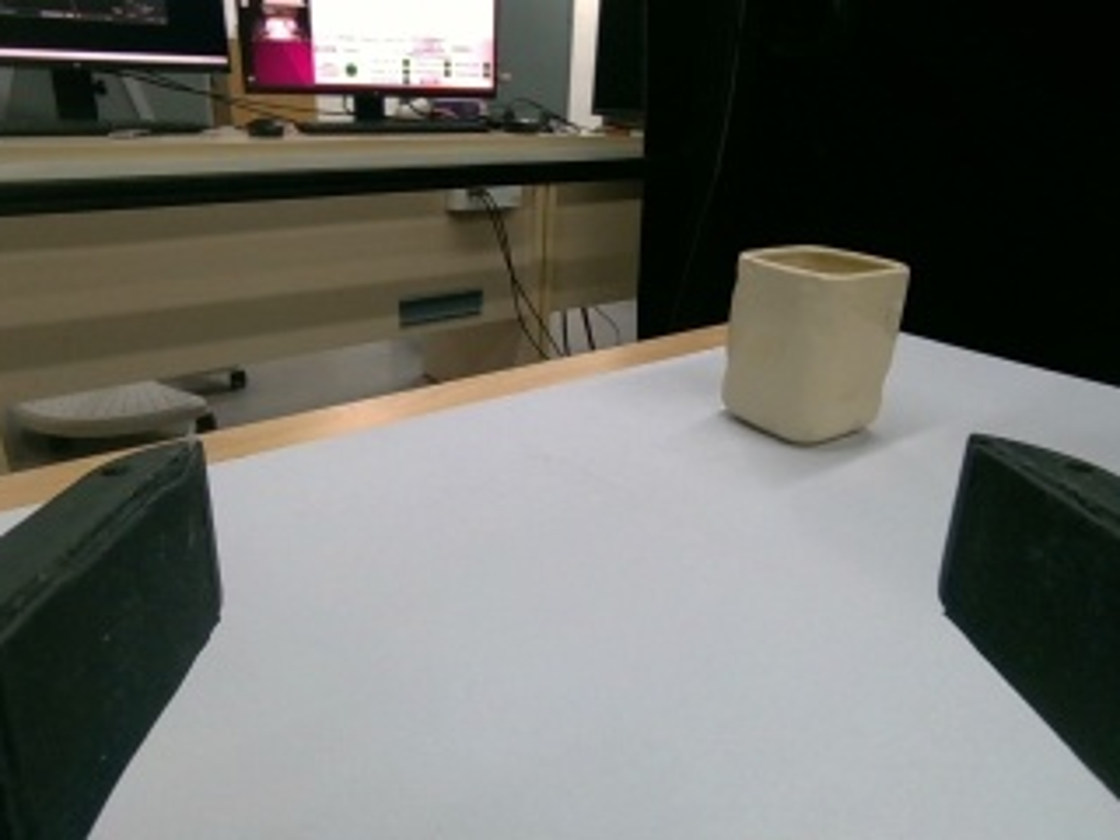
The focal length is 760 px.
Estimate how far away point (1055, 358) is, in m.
0.923
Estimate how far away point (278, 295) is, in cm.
149.3
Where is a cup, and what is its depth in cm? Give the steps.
Pixel: (820, 295)
Edges: (731, 331), (890, 358)
Apparent size = sqrt((890 - 731)^2 + (358 - 331)^2) = 161 px
Real size ≈ 9.6 cm
Distance from the camera = focal length * real size / apparent size = 760 * 9.6 / 161 = 45.3 cm
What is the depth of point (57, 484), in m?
0.452
